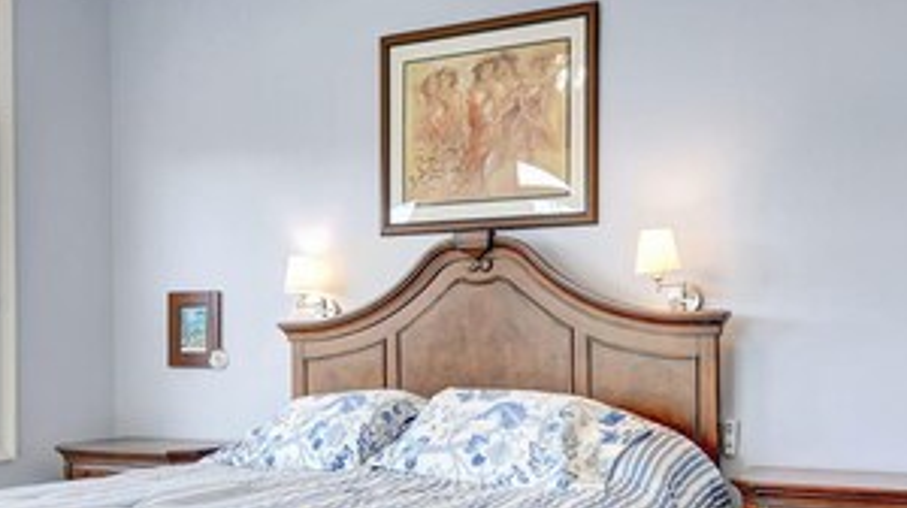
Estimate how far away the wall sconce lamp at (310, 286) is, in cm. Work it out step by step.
Endpoints: (313, 254), (313, 320)
Real size ≈ 29.2 cm
Size in pixels = 320 - 254 = 66 px
Focal length ≈ 880 px
Distance = focal length * real size / size in pixels = 880 * 29.2 / 66 = 389.3 cm
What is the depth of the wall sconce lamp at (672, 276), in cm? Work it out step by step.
Endpoints: (644, 229), (684, 312)
Real size ≈ 33.2 cm
Size in pixels = sqrt((684 - 644)^2 + (312 - 229)^2) = 92 px
Distance = focal length * real size / size in pixels = 880 * 33.2 / 92 = 317.6 cm
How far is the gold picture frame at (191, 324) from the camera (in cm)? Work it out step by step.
Endpoints: (195, 290), (195, 368)
Real size ≈ 38.1 cm
Size in pixels = 368 - 290 = 78 px
Distance = focal length * real size / size in pixels = 880 * 38.1 / 78 = 429.8 cm
